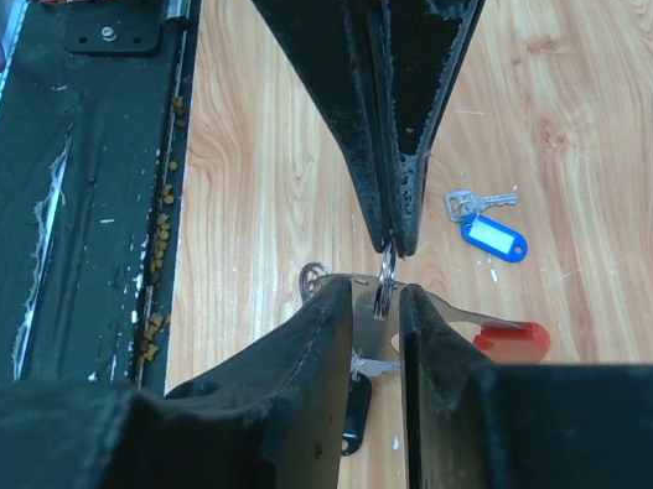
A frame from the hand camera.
[request] The blue plastic tag near 483,232 would end up on which side, right or left, if the picture were turned through 360°?
[reply] right
[request] Would at least one of these be false in the camera view: 'the blue plastic tag near 483,232 is left of the gripper', 'the gripper is right of the blue plastic tag near 483,232'?
[reply] yes
